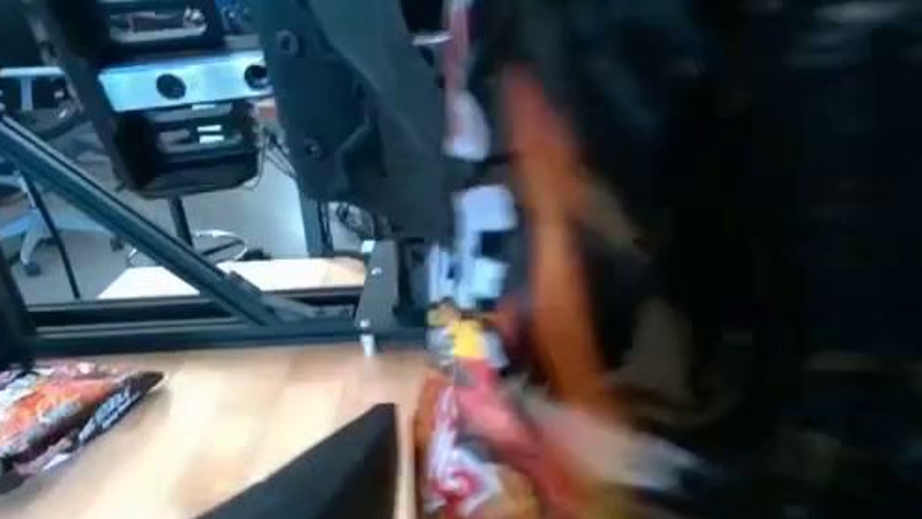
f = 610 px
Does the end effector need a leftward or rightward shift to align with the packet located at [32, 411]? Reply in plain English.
Going by the photo, left.
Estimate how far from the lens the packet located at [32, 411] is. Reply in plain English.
It's about 382 mm away.
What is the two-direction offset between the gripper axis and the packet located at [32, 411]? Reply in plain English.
Go 297 mm left and 125 mm down.
